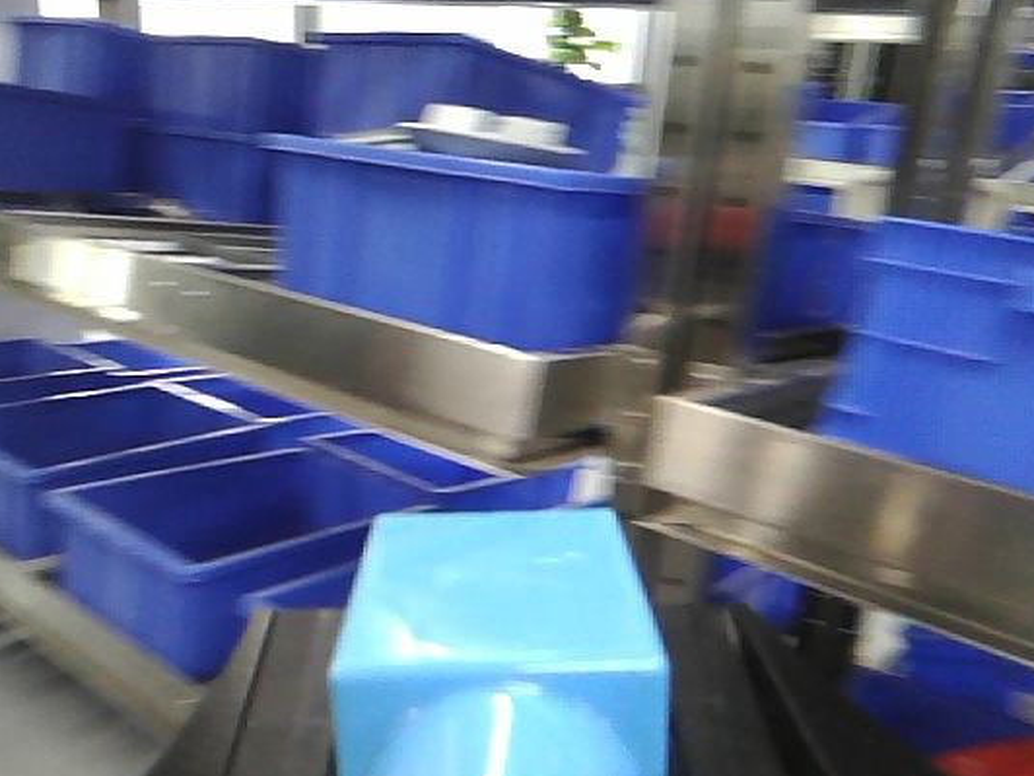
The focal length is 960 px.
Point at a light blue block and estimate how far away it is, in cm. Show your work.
Pixel: (502, 666)
Edges: (335, 714), (667, 711)
Apparent size = sqrt((667 - 335)**2 + (714 - 711)**2) = 332 px
True size ~ 3.1 cm
Distance = focal length * true size / apparent size = 960 * 3.1 / 332 = 9.0 cm
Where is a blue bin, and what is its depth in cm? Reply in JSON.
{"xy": [477, 247], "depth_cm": 82.4}
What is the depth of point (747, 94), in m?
0.738
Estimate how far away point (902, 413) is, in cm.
63.6
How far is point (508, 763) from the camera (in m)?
0.081
